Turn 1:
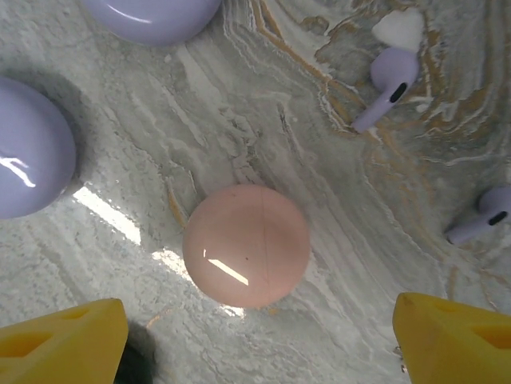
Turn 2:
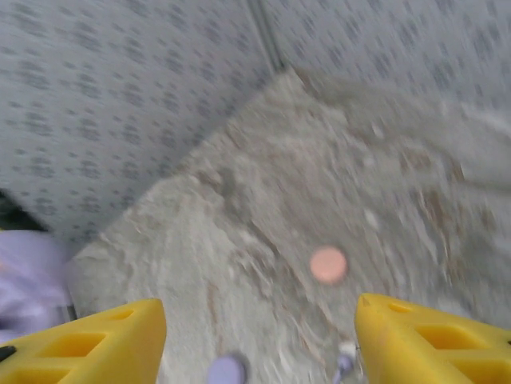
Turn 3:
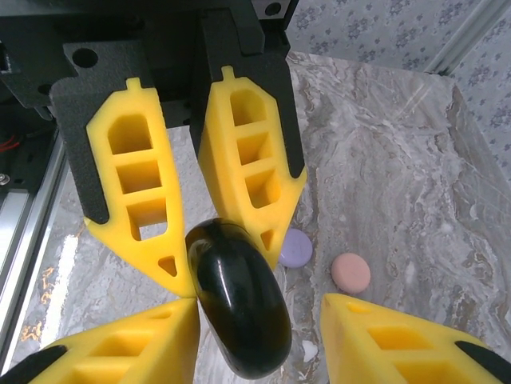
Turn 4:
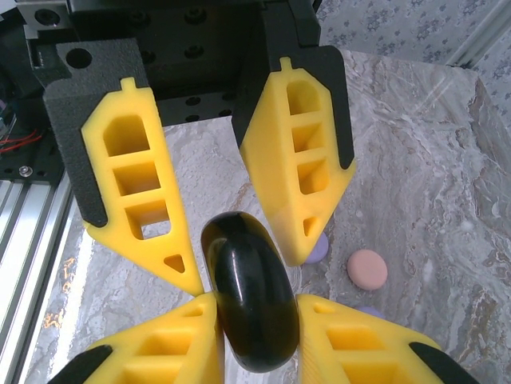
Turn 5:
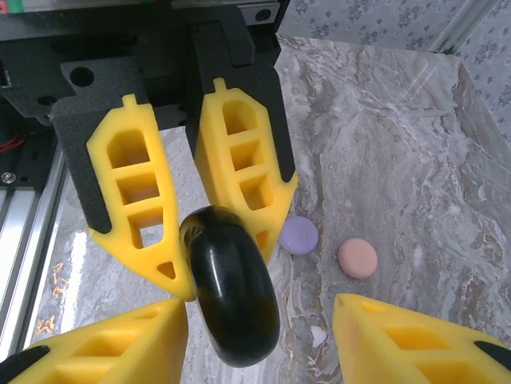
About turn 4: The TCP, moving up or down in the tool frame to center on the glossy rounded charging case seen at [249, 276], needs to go 0.019 m up.
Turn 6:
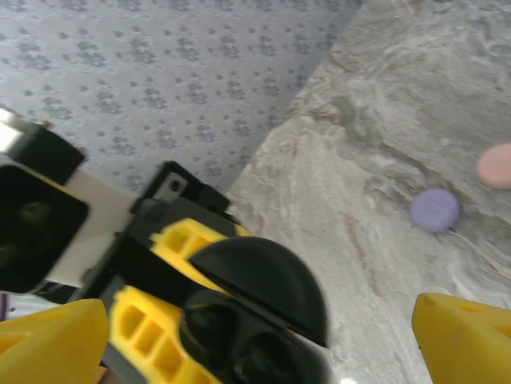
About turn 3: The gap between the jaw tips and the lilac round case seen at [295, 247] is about 0.292 m.
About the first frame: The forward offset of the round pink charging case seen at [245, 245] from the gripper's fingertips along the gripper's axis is 0.023 m.
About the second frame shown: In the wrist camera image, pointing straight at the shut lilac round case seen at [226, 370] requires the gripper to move down.
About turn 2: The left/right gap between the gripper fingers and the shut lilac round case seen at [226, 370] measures 0.038 m to the left.
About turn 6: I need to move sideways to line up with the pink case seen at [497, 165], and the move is 0.244 m to the right.
